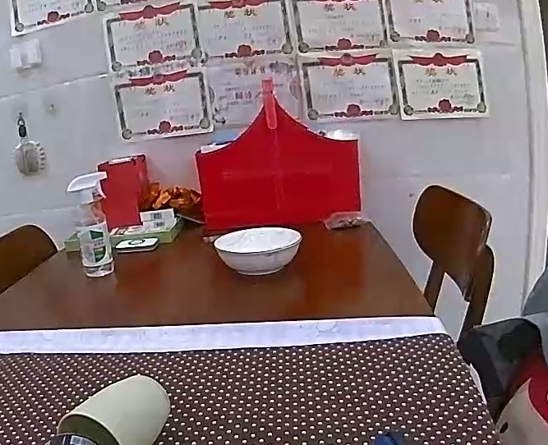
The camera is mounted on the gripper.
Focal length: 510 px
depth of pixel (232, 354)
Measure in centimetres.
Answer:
Roughly 64cm.
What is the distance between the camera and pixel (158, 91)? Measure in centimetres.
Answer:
Roughly 142cm.
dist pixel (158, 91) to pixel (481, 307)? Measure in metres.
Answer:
Roughly 1.03m.
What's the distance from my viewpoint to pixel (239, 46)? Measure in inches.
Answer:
Roughly 55in.
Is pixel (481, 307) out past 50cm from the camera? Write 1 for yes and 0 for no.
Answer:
1
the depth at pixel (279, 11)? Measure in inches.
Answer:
Roughly 54in.
